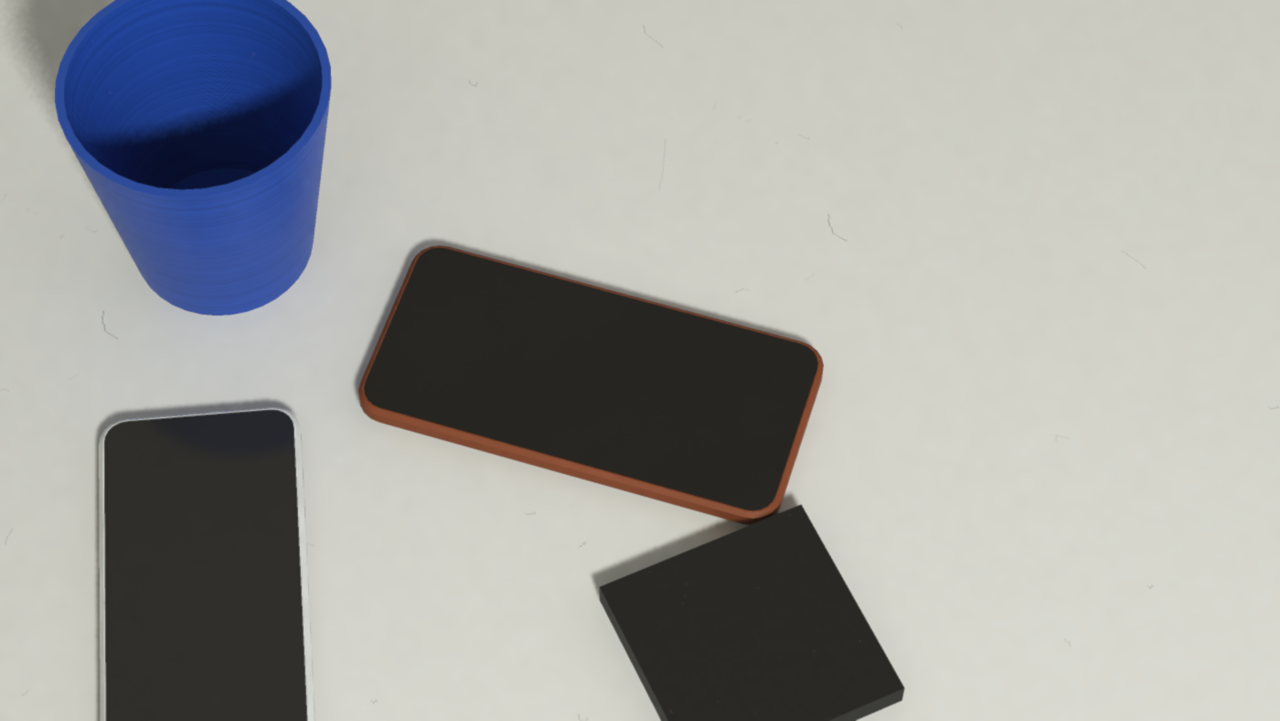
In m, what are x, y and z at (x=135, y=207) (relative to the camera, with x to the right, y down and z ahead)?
(-0.165, -0.050, 0.944)

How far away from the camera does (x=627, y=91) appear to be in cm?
106.8

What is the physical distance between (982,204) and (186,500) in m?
0.304

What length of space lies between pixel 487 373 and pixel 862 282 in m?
0.139

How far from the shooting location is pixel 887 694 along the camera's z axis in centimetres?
93.0

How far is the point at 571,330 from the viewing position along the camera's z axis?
39.50 inches

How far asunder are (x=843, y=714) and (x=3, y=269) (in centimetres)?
33.9

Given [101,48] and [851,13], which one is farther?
[851,13]

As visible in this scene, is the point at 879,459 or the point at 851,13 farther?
the point at 851,13

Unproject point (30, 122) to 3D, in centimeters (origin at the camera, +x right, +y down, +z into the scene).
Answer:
(-22.3, -8.7, 105.8)

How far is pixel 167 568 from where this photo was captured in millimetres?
953

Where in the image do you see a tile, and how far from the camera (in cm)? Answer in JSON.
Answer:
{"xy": [752, 630], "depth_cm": 94.2}

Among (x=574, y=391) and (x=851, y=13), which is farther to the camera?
(x=851, y=13)

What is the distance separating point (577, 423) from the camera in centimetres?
98.4

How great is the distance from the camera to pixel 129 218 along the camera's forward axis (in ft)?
3.138

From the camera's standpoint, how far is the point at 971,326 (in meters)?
1.016

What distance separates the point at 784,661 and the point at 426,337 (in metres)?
0.173

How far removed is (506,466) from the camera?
0.984 m

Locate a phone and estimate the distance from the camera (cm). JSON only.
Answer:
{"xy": [593, 383], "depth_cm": 99.2}
